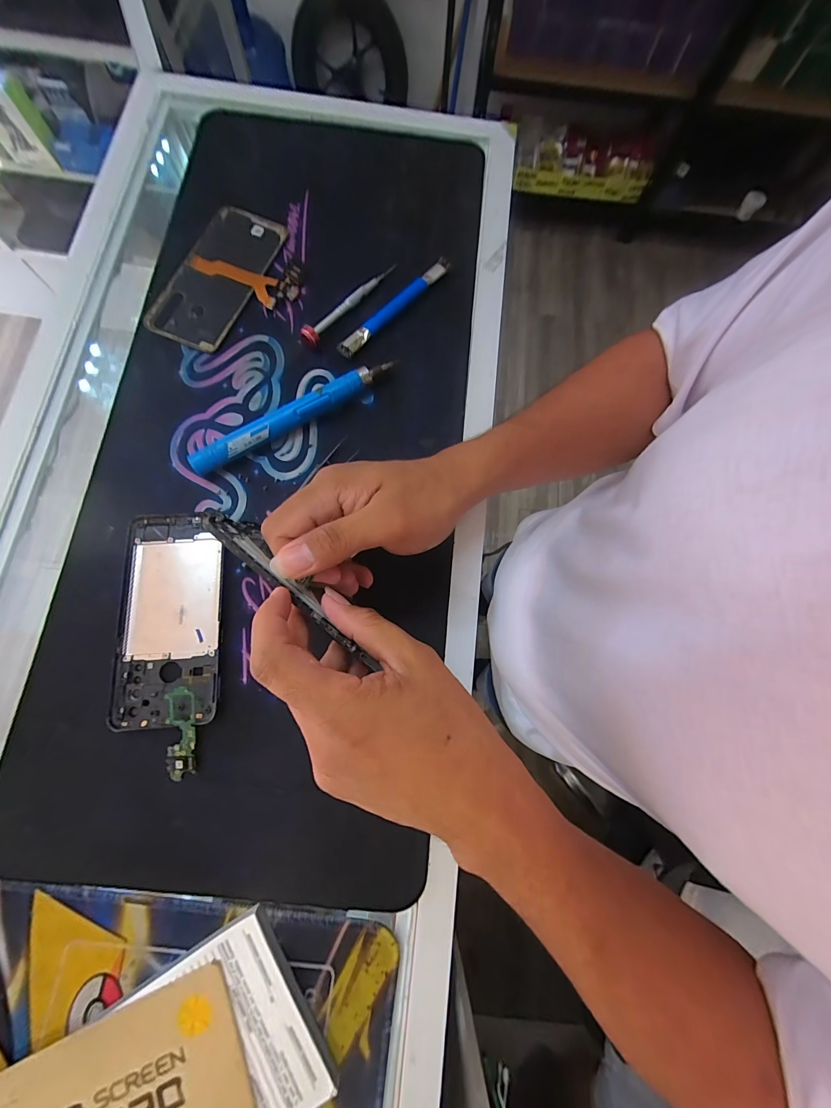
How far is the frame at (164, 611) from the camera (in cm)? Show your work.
Opposite edges: (174, 517), (163, 729)
Actual size parallel to the image plane: about 15.7 cm
Size in pixels = sqrt((174 - 163)^2 + (729 - 517)^2) = 212 px
Focal length: about 380 px
Depth = focal length * actual size / size in pixels = 380 * 15.7 / 212 = 28.1 cm
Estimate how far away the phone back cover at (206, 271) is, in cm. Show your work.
Opposite edges: (269, 219), (181, 344)
Actual size parallel to the image plane: about 14.1 cm
Size in pixels = sqrt((269 - 181)^2 + (344 - 219)^2) = 153 px
Depth = focal length * actual size / size in pixels = 380 * 14.1 / 153 = 35.0 cm
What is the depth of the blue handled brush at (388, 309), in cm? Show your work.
Opposite edges: (341, 354), (448, 262)
Actual size parallel to the image plane: about 12.9 cm
Size in pixels = sqrt((448 - 341)^2 + (354 - 262)^2) = 141 px
Depth = focal length * actual size / size in pixels = 380 * 12.9 / 141 = 34.8 cm
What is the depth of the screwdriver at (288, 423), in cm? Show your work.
Opposite edges: (191, 469), (393, 365)
Actual size parallel to the image plane: about 18.9 cm
Size in pixels = sqrt((393 - 191)^2 + (469 - 365)^2) = 227 px
Depth = focal length * actual size / size in pixels = 380 * 18.9 / 227 = 31.6 cm
